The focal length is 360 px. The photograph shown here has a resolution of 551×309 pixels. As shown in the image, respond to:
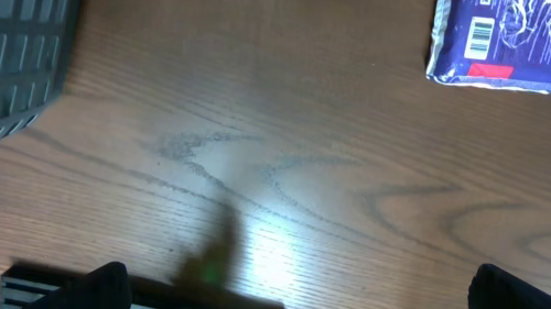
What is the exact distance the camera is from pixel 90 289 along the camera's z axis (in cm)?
8.1

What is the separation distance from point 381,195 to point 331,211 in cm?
5.8

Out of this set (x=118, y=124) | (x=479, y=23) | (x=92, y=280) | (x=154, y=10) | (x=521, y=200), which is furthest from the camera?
(x=521, y=200)

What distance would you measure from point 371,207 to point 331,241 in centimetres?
5.9

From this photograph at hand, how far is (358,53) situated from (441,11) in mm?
83

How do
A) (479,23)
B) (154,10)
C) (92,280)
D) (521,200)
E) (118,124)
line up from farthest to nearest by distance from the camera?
(521,200)
(118,124)
(154,10)
(479,23)
(92,280)

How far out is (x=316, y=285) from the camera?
40.7 cm

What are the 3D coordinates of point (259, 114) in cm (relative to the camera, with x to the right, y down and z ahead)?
(-1.5, -3.9, 35.7)

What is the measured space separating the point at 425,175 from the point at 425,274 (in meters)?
0.123

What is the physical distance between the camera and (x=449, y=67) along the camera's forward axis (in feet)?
1.013

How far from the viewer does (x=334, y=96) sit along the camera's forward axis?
1.157 feet

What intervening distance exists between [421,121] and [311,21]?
150 millimetres

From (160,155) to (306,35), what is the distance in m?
0.187

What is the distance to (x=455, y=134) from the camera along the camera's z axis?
0.364 m

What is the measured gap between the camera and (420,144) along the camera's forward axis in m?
0.366

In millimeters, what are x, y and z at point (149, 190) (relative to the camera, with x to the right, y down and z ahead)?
(-129, 38, 376)

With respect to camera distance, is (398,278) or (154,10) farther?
(398,278)

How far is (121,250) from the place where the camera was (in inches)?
15.47

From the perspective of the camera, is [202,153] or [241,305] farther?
[241,305]

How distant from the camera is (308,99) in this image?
1.159 feet

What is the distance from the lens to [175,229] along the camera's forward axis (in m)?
0.387

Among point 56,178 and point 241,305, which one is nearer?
point 56,178

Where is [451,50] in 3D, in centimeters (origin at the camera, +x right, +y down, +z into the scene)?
(15.5, -9.2, 30.6)
